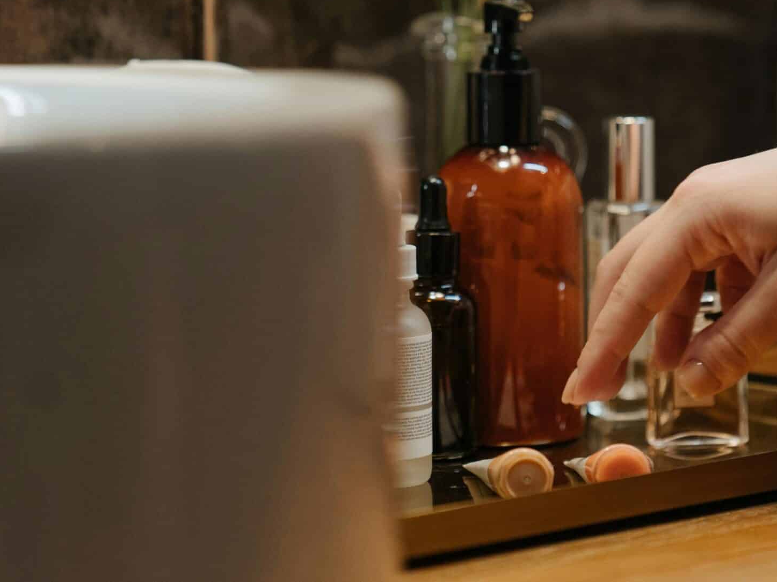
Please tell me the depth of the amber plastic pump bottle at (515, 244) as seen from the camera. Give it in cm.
~91.9 centimetres
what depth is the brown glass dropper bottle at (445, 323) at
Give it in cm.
~89.2 centimetres
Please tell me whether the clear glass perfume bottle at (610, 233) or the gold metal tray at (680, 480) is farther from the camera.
the clear glass perfume bottle
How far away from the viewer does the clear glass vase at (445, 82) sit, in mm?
~1098 millimetres
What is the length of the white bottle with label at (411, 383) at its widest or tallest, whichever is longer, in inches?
~3.6 inches
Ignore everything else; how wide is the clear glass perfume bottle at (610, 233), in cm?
~3.6 centimetres
